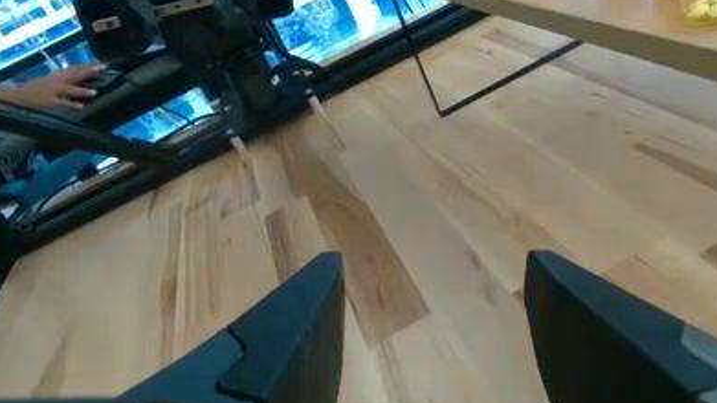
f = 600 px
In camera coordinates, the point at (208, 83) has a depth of 0.732 m.
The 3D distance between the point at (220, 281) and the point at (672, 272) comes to 0.333 m.
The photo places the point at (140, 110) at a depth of 1.068 m.
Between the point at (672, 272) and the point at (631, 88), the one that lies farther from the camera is the point at (631, 88).
